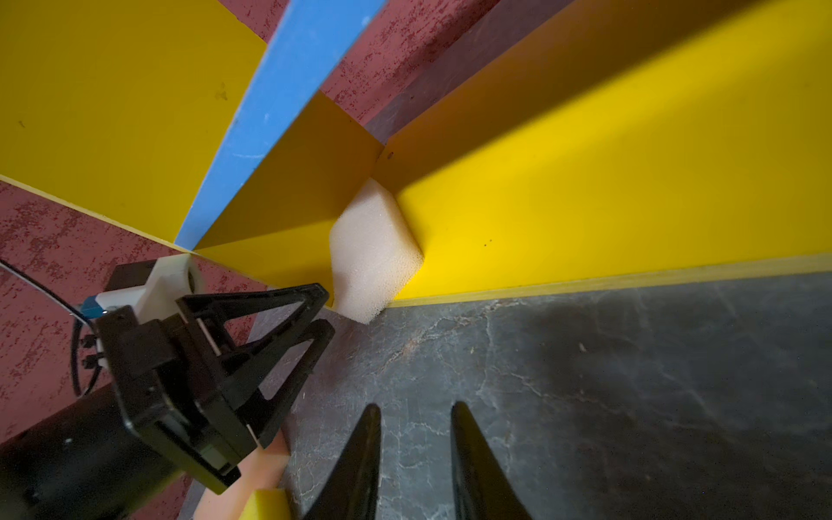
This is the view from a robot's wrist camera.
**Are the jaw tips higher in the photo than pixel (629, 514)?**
Yes.

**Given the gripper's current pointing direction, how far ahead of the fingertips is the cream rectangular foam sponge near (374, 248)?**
Around 5.6 in forward.

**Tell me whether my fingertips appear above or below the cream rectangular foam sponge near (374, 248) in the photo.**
In the photo, the fingertips are below the cream rectangular foam sponge near (374, 248).

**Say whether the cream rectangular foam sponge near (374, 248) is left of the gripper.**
yes

